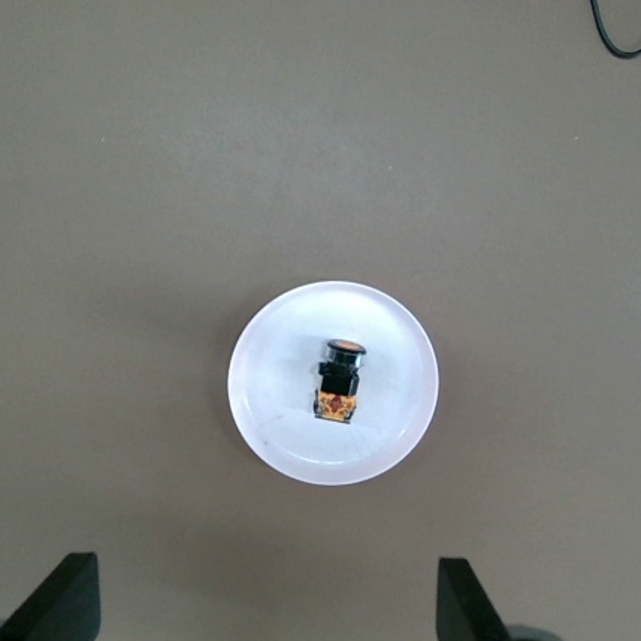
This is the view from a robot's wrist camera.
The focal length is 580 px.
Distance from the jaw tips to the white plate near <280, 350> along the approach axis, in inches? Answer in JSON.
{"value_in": 14.0}

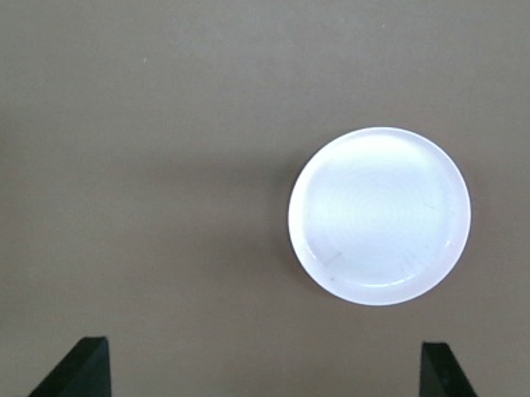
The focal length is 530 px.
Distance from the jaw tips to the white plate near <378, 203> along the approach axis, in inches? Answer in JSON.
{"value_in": 15.1}

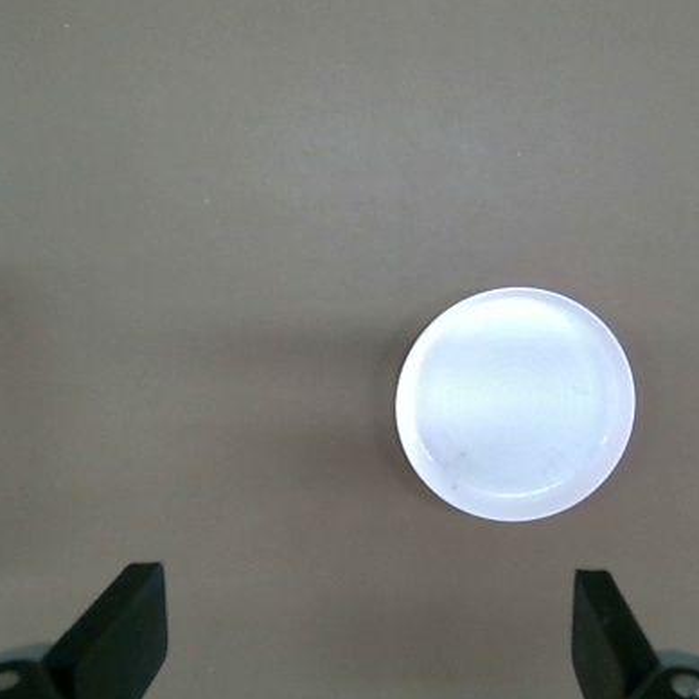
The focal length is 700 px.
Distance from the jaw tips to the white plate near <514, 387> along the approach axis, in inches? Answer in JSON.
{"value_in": 15.1}

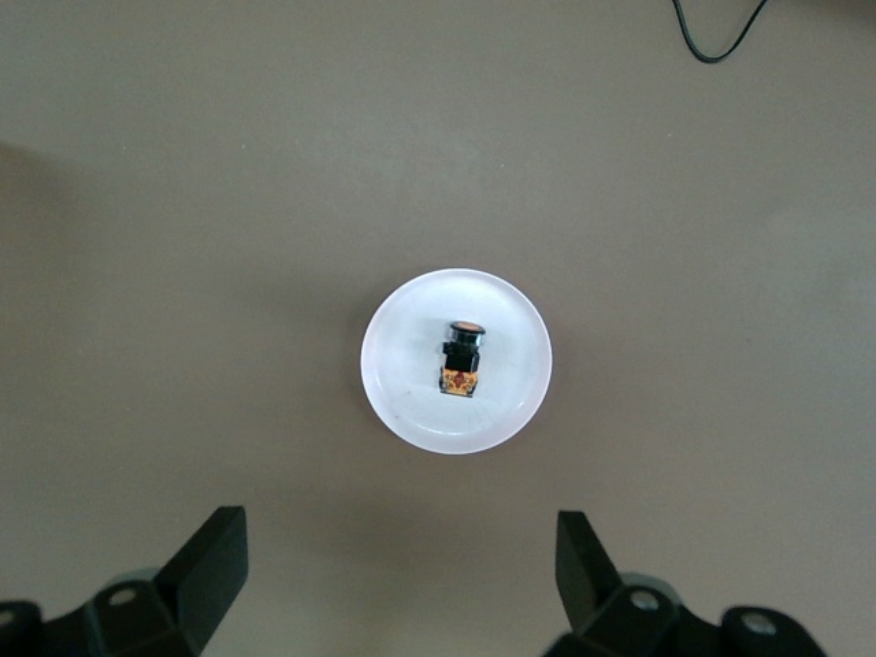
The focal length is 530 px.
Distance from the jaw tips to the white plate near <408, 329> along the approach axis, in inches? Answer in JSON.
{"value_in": 14.1}

